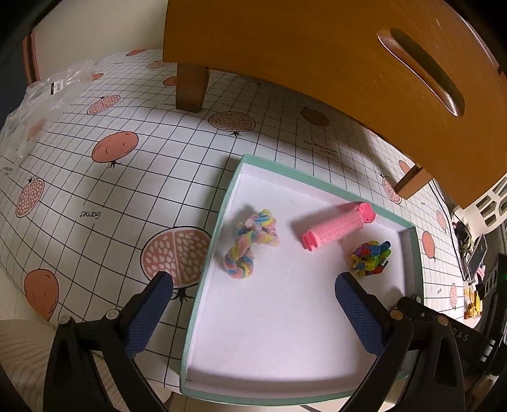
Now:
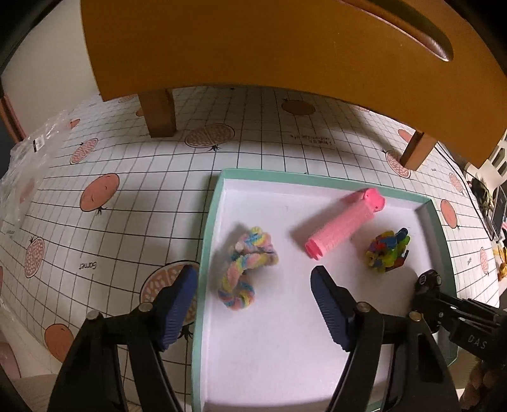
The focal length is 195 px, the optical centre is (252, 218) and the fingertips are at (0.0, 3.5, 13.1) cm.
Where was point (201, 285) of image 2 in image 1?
[210, 250]
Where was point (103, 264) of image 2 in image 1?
[107, 215]
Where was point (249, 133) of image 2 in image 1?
[268, 129]
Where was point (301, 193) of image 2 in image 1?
[306, 191]
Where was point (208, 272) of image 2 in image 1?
[216, 241]
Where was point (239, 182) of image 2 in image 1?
[256, 169]
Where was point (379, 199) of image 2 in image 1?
[371, 213]
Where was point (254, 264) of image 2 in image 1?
[260, 241]
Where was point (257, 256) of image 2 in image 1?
[264, 234]
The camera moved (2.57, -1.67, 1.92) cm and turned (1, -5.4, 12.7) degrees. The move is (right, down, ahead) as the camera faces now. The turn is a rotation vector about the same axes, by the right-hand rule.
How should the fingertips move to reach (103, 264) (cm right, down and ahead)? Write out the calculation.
In image 1: (107, 215)
Lens distortion: too large to triangulate
Depth by eye ≈ 15.8 cm
Right of the camera ≈ -15.9 cm
Down from the camera ≈ 4.9 cm
From the fingertips = (right, down, depth) - fingertips = (-15.9, 4.9, 15.8) - (0.0, 3.5, 13.1) = (-15.9, 1.4, 2.7) cm
If I closed now, would that point be between the fingertips? no
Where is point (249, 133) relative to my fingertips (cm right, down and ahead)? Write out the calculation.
In image 1: (268, 129)
Lens distortion: small
Without the rotation = (268, 129) rotated by (-1, 5.4, -12.7) degrees = (267, 129)
Disparity in x = 267 - 249 = 18 px
Pixels from centre = 267 - 252 = 15 px
Depth = (focal length × move right - pixels from centre × move ahead) / disparity = (195 × 2.57 - 15 × 1.92) / 18 = (501.15 - 28.8) / 18 = 472.35 / 18 = 26.2 cm
Right of the camera ≈ -0.5 cm
Down from the camera ≈ -12.1 cm
From the fingertips = (right, down, depth) - fingertips = (-0.5, -12.1, 26.2) - (0.0, 3.5, 13.1) = (-0.5, -15.6, 13.1) cm
If I closed now, would that point be between the fingertips? no
